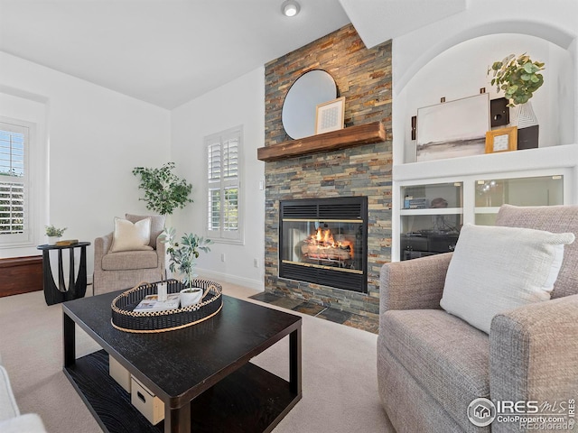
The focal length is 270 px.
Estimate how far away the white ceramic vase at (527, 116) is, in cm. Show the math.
Endpoints: (523, 103), (528, 127)
True size ~ 17.9 cm
Size in the image = sqrt((528 - 523)**2 + (127 - 103)**2) = 25 px
Depth = focal length * true size / size in the image = 270 * 17.9 / 25 = 193.3 cm
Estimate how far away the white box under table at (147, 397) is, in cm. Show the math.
Endpoints: (130, 384), (164, 418)
True size ~ 19.6 cm
Size in the image = sqrt((164 - 130)**2 + (418 - 384)**2) = 48 px
Depth = focal length * true size / size in the image = 270 * 19.6 / 48 = 110.2 cm
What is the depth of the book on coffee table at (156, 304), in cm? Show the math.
Endpoints: (135, 306), (179, 303)
True size ~ 22.1 cm
Size in the image = sqrt((179 - 135)**2 + (306 - 303)**2) = 44 px
Depth = focal length * true size / size in the image = 270 * 22.1 / 44 = 135.6 cm
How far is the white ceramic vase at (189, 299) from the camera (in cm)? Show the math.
Endpoints: (179, 297), (202, 297)
True size ~ 11.7 cm
Size in the image = 202 - 179 = 23 px
Depth = focal length * true size / size in the image = 270 * 11.7 / 23 = 137.3 cm
